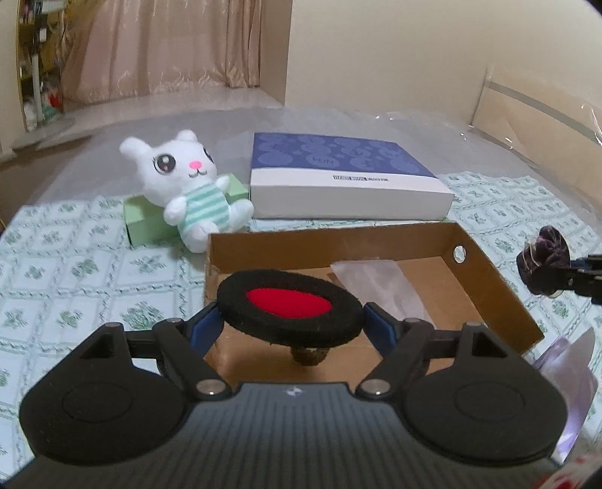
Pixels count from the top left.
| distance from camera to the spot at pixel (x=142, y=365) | 20.6 cm |
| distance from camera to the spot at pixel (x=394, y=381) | 6.0 cm |
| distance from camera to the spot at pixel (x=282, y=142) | 55.5 cm |
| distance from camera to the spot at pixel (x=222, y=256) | 30.8 cm |
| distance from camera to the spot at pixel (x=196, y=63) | 148.6 cm |
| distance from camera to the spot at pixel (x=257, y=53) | 147.7 cm |
